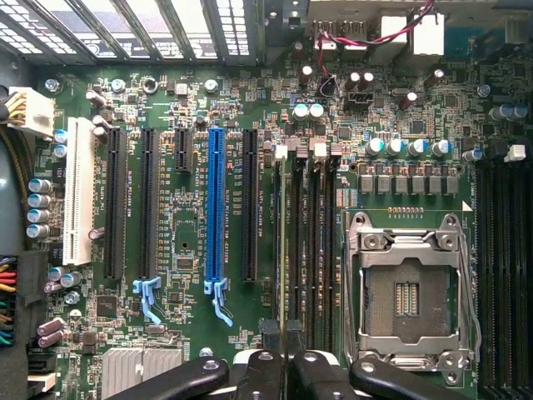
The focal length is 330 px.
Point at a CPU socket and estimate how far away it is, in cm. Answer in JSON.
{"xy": [407, 291], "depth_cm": 19.8}
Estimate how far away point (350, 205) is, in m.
0.202
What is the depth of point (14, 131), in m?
0.188
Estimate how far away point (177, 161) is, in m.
0.196
